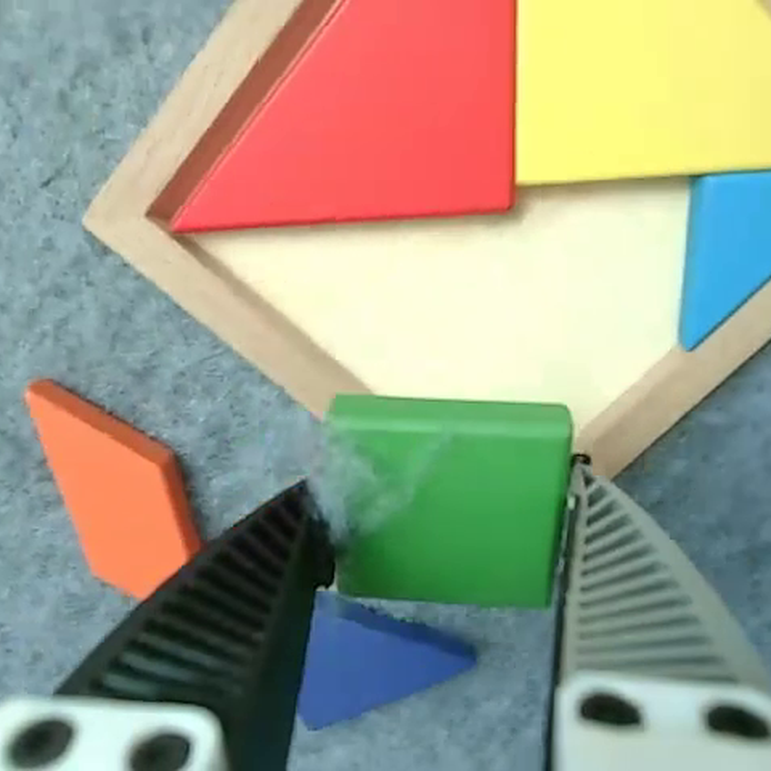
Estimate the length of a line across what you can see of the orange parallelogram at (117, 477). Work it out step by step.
Real size ≈ 2.8 cm
Edges: (63, 500), (175, 454)
Size in pixels = √((175 − 63)² + (500 − 454)²) = 121 px
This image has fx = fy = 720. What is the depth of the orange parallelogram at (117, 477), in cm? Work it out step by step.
Depth = focal length × real size ÷ size in pixels = 720 × 2.8 ÷ 121 = 16.7 cm
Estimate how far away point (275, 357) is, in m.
0.155
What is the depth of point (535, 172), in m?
0.137
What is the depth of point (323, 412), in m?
0.158
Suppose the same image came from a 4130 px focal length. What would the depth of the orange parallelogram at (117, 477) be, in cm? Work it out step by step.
Depth = focal length × real size ÷ size in pixels = 4130 × 2.8 ÷ 121 = 95.6 cm
